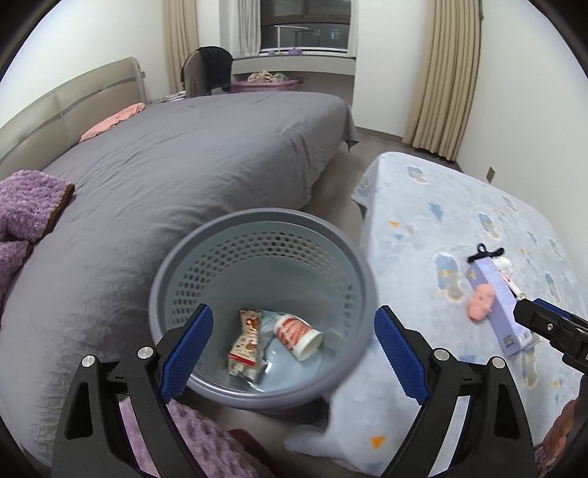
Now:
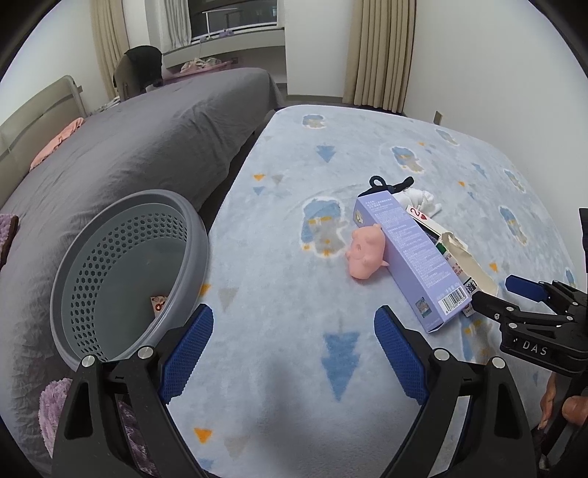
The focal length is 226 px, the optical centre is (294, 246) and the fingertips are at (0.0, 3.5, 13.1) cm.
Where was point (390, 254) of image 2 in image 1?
[494, 304]
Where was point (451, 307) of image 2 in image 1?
[524, 341]
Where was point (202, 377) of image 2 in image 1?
[380, 392]
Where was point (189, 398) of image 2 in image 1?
[367, 412]
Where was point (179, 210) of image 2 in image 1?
[336, 240]
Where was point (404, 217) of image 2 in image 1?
[500, 279]
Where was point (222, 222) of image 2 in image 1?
[378, 261]
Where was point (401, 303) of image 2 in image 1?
[494, 337]
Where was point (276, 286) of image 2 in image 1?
[429, 320]
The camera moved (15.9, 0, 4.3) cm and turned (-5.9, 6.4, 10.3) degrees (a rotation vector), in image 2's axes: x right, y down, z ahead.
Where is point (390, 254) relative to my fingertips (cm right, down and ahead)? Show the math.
In image 1: (494, 304)
Lens distortion: too large to triangulate
Depth ≈ 19.5 cm
Right of the camera ≈ 8.9 cm
Down from the camera ≈ 0.8 cm
From the fingertips = (right, down, depth) - fingertips = (8.9, 0.8, 19.5) - (0.0, 3.5, 13.1) = (8.9, -2.7, 6.4) cm
Between the fingers? no
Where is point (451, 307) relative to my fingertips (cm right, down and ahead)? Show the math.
In image 1: (524, 341)
Lens distortion: too large to triangulate
Depth ≈ 14.7 cm
Right of the camera ≈ 12.8 cm
Down from the camera ≈ 5.0 cm
From the fingertips = (right, down, depth) - fingertips = (12.8, 5.0, 14.7) - (0.0, 3.5, 13.1) = (12.8, 1.5, 1.6) cm
Between the fingers? no
